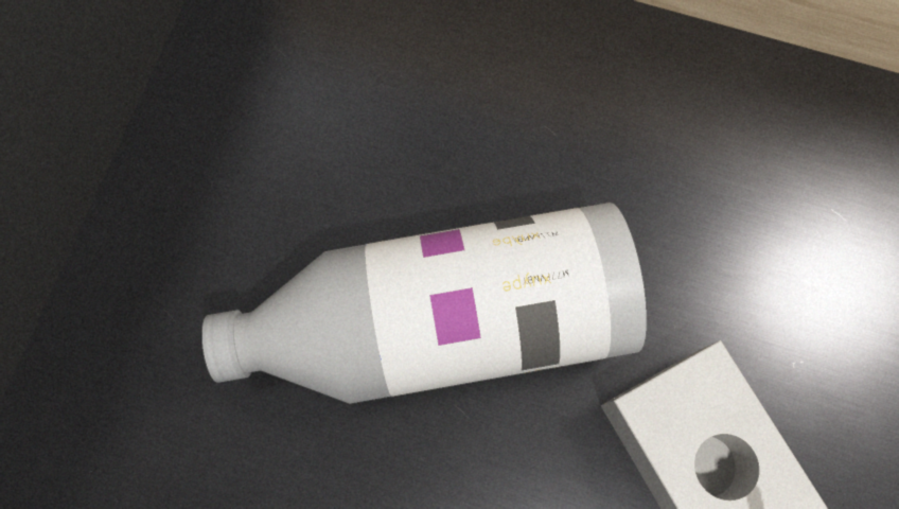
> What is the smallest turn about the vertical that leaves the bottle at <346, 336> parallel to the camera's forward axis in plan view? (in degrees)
~83°
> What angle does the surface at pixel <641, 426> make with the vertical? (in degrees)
~90°
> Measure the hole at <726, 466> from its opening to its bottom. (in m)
~0.030 m
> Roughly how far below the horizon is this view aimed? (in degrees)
~75°
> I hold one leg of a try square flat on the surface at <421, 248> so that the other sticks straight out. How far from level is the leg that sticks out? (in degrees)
~49°
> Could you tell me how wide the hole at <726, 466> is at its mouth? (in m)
~0.027 m
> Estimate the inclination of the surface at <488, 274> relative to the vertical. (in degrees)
~83°
